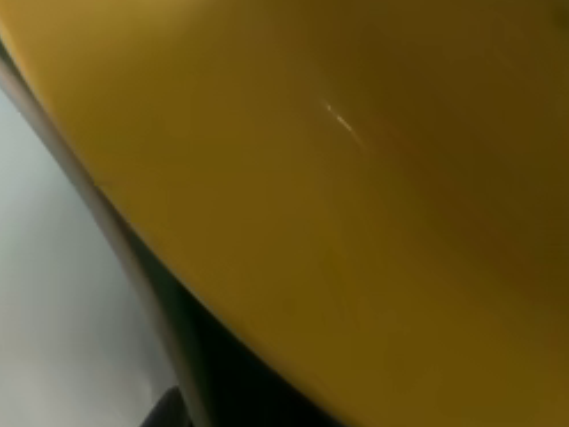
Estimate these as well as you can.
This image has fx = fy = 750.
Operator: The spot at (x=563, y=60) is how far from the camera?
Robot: 80 millimetres or so.
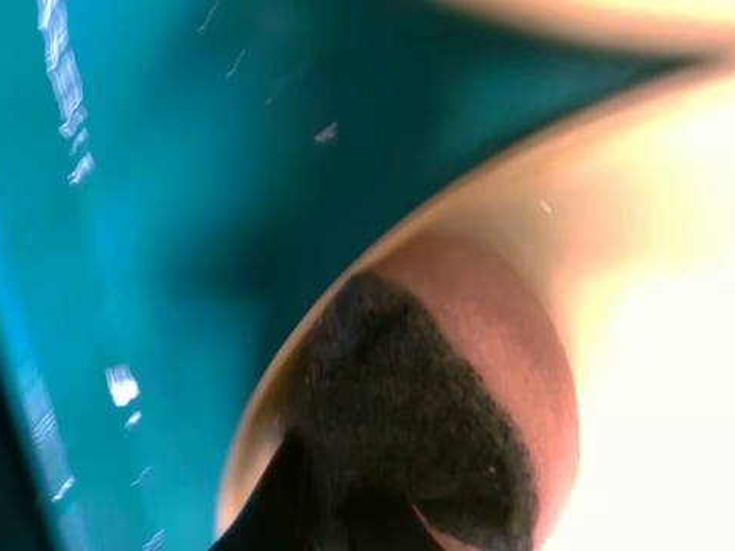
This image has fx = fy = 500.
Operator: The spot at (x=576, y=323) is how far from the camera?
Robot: 103 millimetres or so.
